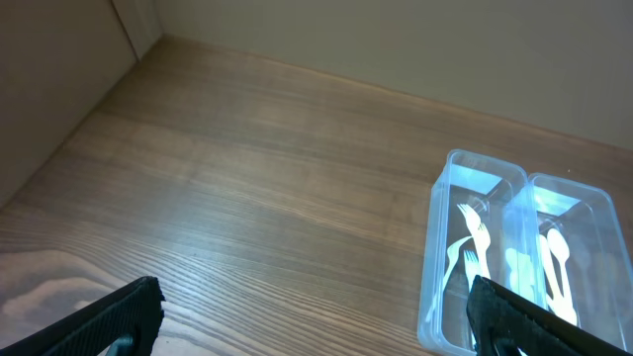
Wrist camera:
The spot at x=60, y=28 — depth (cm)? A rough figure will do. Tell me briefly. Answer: Looking through the camera, the spot at x=60, y=28 is about 54 cm away.
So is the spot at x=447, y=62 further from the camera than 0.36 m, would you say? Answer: Yep
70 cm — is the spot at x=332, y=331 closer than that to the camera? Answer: Yep
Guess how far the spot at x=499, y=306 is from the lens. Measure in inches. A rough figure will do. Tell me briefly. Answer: Looking through the camera, the spot at x=499, y=306 is about 3 in away.
